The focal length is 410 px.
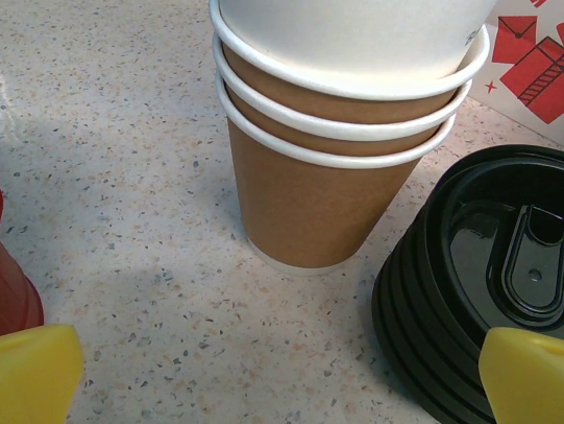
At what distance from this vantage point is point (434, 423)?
162mm

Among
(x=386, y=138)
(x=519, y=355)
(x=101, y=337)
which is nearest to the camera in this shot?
(x=519, y=355)

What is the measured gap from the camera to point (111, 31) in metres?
0.329

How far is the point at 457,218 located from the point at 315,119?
0.252 ft

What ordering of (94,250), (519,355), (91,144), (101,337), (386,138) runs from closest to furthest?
1. (519,355)
2. (386,138)
3. (101,337)
4. (94,250)
5. (91,144)

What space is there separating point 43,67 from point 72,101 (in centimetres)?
5.2

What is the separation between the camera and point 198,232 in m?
0.209

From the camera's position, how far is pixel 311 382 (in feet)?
0.549

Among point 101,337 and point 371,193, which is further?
point 101,337

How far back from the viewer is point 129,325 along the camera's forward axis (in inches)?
6.88

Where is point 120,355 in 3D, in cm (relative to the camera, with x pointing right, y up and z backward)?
(-6.6, -5.9, -16.6)

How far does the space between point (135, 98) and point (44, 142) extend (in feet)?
0.216

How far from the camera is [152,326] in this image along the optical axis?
17.5cm

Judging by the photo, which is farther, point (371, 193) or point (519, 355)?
point (371, 193)

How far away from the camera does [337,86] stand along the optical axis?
0.103 meters

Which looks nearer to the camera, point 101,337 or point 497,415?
point 497,415

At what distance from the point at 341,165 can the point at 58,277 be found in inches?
5.63

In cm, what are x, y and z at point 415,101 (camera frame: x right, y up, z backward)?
(3.6, 3.0, -11.0)

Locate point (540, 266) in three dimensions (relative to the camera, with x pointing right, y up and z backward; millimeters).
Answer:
(92, -19, -145)

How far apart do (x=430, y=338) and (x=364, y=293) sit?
6.7cm

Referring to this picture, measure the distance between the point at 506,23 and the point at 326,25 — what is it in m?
0.243

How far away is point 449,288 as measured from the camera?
12.4cm

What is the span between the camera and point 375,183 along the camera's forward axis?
0.451 feet
